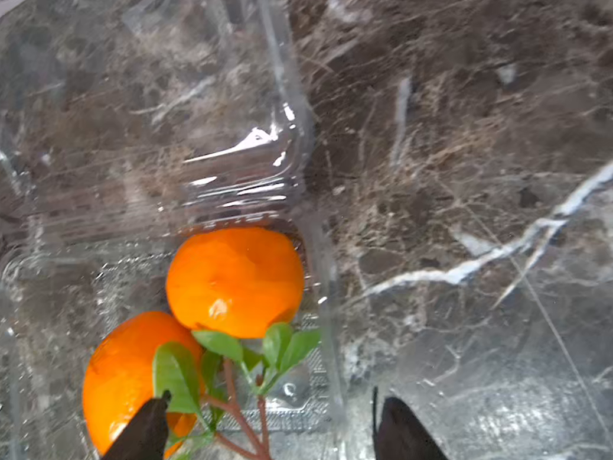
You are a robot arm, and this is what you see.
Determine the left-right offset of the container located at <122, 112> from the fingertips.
Left: 9.5 cm

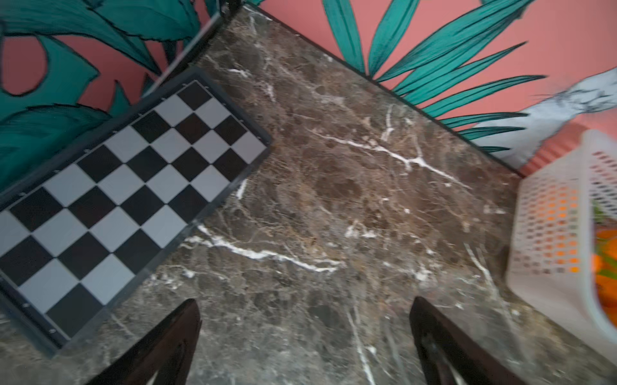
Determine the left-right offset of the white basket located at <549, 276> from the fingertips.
Right: 30.0 cm

